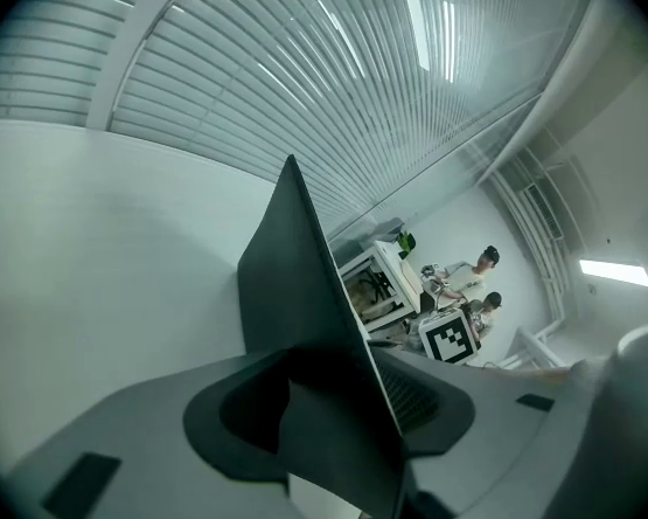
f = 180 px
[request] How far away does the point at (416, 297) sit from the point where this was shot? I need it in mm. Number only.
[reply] 1267
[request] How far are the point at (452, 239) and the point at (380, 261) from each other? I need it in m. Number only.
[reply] 2.593
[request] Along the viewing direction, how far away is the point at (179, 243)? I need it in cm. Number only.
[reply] 19.0
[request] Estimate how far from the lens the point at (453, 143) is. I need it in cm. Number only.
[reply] 80.8
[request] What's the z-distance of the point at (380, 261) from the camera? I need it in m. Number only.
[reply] 1.245
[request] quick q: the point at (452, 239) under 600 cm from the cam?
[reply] Yes
